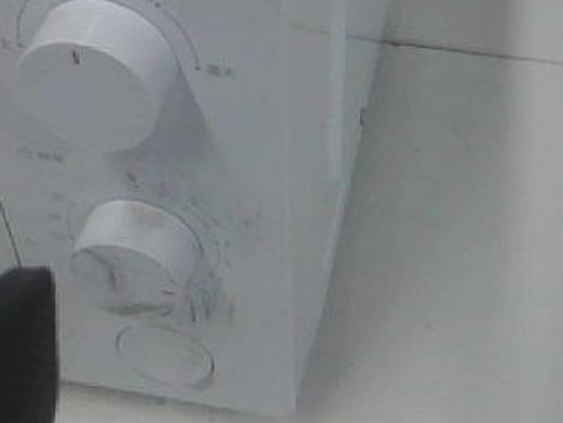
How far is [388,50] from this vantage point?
525mm

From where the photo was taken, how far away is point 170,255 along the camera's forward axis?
0.905ft

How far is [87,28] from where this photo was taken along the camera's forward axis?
0.219 metres

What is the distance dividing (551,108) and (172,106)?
0.299 m

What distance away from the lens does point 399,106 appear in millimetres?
494

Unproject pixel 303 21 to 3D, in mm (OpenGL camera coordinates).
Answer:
(6, 51, -245)

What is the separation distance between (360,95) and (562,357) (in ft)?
0.478

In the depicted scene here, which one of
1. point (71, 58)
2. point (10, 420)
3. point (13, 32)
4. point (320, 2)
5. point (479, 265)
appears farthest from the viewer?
point (479, 265)

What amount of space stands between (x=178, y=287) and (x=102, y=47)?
88 mm

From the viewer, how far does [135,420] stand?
14.89 inches

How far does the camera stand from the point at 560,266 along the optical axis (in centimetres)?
42.0

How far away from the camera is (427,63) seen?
0.517 meters

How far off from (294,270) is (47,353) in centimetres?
18.2

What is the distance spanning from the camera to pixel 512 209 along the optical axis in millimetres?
444

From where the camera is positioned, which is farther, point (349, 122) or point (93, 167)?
point (349, 122)

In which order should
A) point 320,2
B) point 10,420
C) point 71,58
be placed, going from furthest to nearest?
point 320,2 > point 71,58 > point 10,420

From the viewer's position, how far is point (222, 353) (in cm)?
33.2

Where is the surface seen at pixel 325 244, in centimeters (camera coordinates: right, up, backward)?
(1.8, -1.3, -37.2)

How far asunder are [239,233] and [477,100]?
253mm

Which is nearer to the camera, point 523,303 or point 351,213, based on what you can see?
point 523,303

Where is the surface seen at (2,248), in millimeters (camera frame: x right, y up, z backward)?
(-92, -12, -315)

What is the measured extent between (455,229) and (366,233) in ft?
0.138

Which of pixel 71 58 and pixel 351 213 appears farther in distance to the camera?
pixel 351 213
